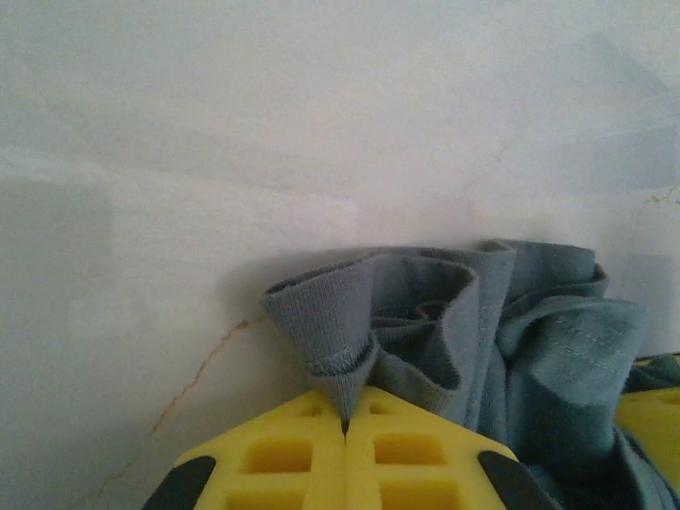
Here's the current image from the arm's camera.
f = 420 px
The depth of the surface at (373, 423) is 7.3 cm.
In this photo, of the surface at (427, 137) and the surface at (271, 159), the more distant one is the surface at (427, 137).
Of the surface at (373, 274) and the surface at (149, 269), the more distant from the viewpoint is the surface at (373, 274).
